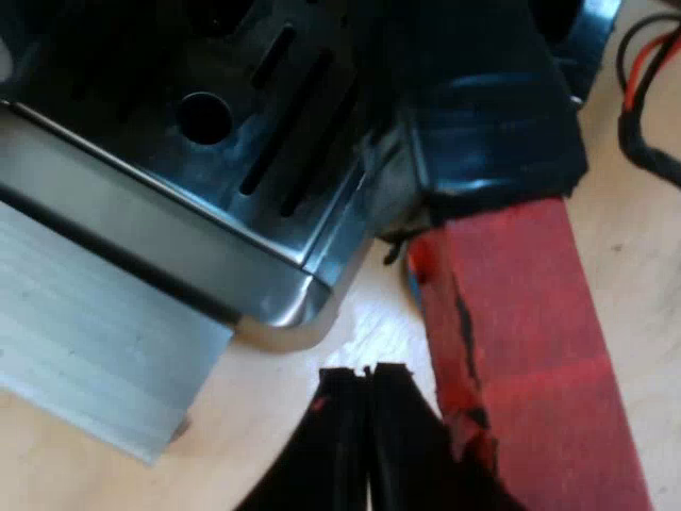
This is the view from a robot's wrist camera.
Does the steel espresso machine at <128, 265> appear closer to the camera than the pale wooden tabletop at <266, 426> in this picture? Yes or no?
Yes.
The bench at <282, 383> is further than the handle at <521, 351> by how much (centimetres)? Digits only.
19.2
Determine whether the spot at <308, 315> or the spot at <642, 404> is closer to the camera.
spot at <308, 315>
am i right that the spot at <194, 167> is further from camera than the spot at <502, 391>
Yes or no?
Yes.
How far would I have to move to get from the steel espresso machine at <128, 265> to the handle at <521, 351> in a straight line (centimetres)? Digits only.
16.9
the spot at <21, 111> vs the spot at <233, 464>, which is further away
spot at <233, 464>
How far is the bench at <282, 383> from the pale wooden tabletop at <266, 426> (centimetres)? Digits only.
1.8
